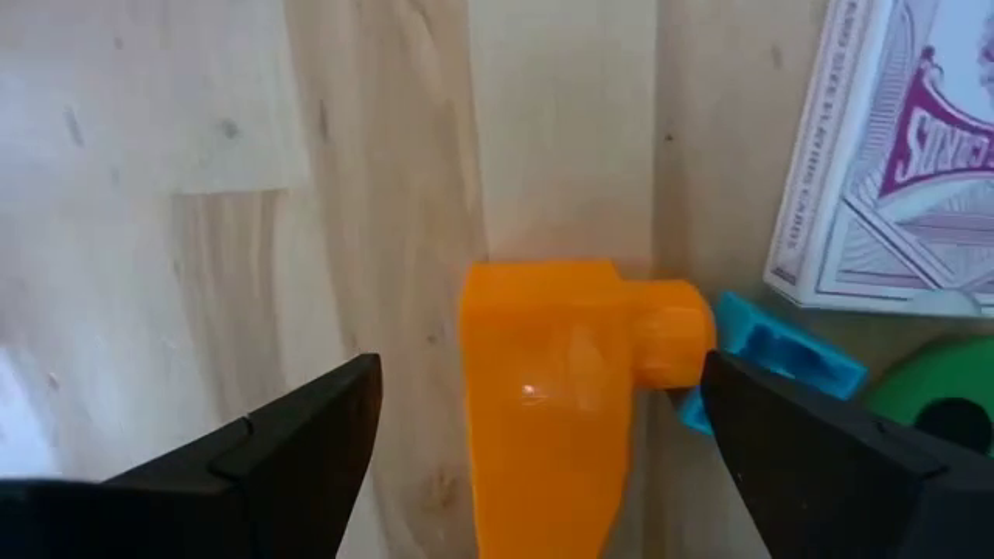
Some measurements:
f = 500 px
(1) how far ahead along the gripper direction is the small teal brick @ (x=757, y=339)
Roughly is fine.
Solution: 1 cm ahead.
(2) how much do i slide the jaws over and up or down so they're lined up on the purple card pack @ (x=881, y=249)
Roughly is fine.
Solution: Move 8 cm to the right and 2 cm up.
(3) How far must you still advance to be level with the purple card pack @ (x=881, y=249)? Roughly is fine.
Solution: It's 1 cm.
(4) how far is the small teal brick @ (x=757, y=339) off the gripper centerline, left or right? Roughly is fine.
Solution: Should be 5 cm to the right.
